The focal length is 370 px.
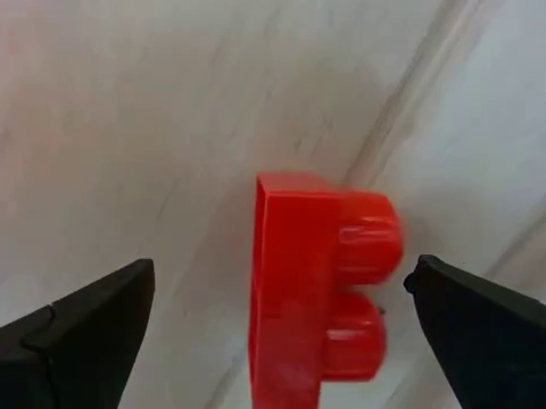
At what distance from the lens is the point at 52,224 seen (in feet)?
0.406

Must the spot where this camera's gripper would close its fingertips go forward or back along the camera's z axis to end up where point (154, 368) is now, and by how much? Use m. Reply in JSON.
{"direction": "forward", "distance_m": 0.025}

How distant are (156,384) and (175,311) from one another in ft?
0.107

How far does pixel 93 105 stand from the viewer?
114mm

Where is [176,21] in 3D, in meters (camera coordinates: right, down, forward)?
(-0.029, -0.055, 0.108)

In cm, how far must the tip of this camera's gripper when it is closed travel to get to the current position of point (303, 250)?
2.3

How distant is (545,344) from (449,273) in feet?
0.097

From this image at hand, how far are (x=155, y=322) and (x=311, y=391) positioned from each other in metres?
0.062

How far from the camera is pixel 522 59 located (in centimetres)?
10.9

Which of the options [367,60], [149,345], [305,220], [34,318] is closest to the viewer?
[34,318]

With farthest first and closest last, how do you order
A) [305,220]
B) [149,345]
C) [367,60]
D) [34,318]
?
[149,345] → [367,60] → [305,220] → [34,318]

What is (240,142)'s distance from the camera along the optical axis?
0.116 meters

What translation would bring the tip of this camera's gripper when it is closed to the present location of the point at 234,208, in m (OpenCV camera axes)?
(-0.015, -0.019, 0.011)

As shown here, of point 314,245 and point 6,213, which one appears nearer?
point 314,245

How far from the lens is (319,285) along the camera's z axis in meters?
0.091

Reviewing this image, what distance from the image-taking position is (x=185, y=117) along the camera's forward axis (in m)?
0.114

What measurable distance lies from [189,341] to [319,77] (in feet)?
0.329

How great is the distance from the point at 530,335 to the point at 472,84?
7.3cm

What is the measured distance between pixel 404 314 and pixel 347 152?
0.058 m

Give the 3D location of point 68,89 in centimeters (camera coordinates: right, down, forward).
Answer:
(-6.5, -3.7, 11.3)

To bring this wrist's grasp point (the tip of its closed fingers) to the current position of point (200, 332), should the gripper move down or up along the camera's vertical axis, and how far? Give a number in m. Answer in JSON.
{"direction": "down", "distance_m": 0.026}

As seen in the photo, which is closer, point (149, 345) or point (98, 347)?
point (98, 347)

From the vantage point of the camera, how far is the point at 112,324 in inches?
3.11

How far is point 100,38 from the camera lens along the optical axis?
0.110 metres

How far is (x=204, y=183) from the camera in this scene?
0.119 m

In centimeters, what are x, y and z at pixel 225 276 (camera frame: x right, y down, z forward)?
(-1.6, 2.5, 12.6)

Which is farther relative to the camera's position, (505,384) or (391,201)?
(391,201)
